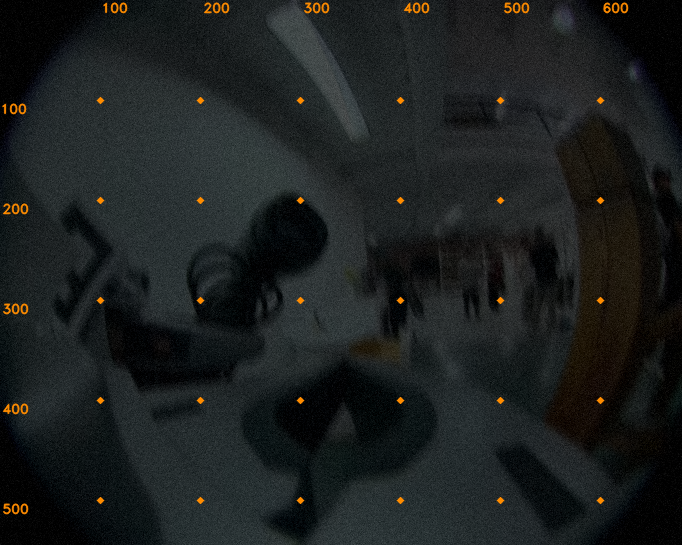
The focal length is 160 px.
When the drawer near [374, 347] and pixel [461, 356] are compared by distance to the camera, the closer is the drawer near [374, 347].
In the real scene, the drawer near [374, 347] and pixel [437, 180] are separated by 3.2 m, point to point.
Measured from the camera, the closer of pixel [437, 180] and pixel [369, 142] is pixel [369, 142].
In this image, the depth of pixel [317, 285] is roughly 1.5 m.
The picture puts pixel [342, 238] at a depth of 2.1 m.
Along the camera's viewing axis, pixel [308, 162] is 1.4 m out.
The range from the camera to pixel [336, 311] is 1.2 m.
